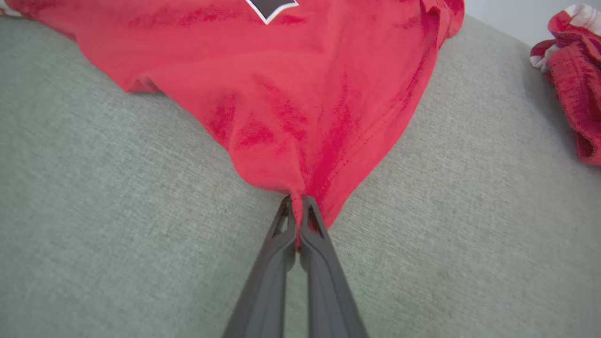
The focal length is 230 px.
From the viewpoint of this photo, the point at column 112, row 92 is 14 centimeters away.
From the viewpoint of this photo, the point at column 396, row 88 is 15 centimeters away.
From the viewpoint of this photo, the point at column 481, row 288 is 12 centimeters away.
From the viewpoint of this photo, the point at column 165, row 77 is 13 centimeters away.
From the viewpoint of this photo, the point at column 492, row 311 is 12 centimeters away.
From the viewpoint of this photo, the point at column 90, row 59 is 14 centimeters away.
